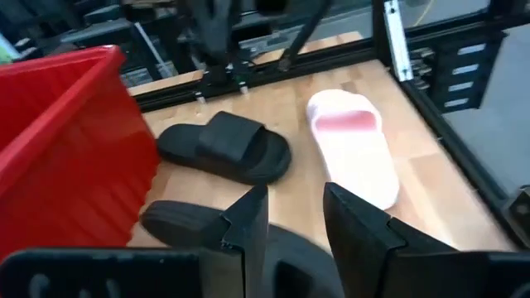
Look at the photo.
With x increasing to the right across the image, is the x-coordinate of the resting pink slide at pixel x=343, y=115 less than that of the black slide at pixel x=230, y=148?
No.
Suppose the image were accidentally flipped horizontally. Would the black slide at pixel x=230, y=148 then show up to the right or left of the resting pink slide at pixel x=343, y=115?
Right.
